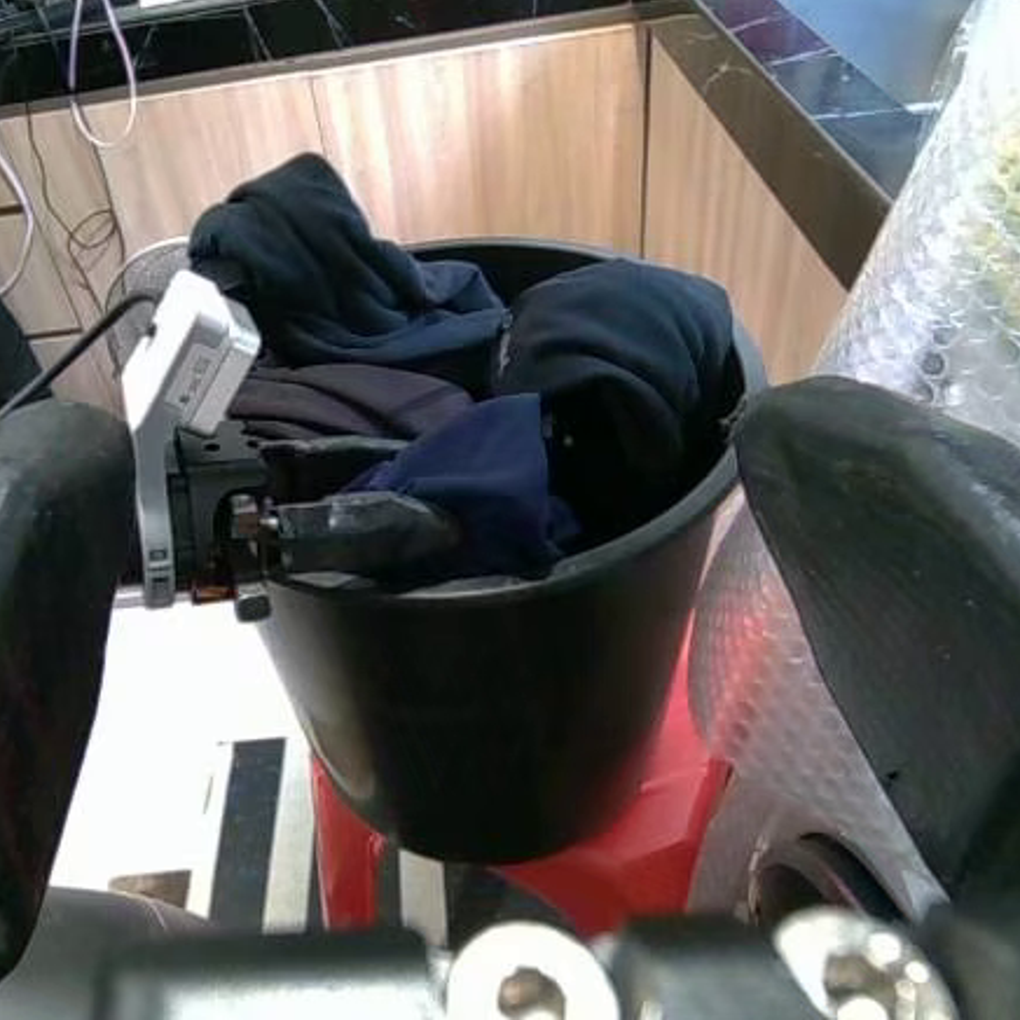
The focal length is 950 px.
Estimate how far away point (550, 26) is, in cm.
118.7
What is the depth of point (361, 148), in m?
1.271
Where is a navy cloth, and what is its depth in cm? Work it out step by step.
Position in the image: (328, 293)
Endpoints: (220, 205), (478, 386)
Size in pixels = √((478 − 220)² + (386 − 205)²) = 315 px
True size ≈ 16.0 cm
Distance = focal length × true size / size in pixels = 950 × 16.0 / 315 = 48.3 cm
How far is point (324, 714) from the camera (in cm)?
43.6
